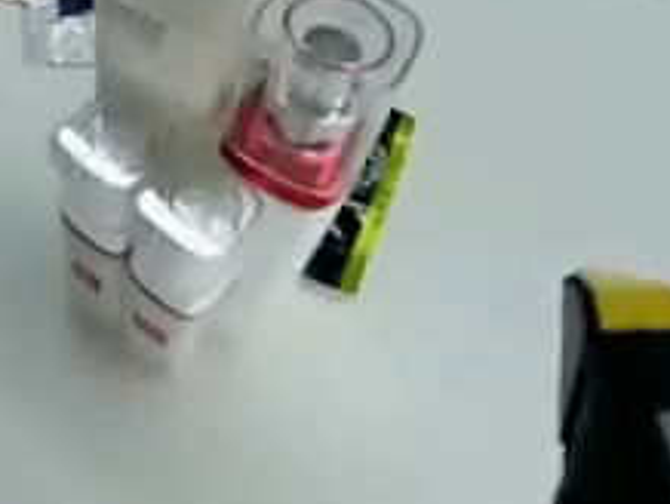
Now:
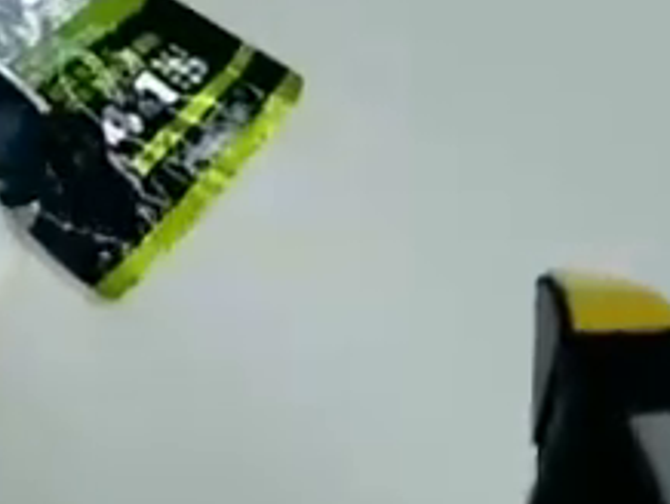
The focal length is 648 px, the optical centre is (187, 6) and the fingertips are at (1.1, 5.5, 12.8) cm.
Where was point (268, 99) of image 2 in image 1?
[394, 144]
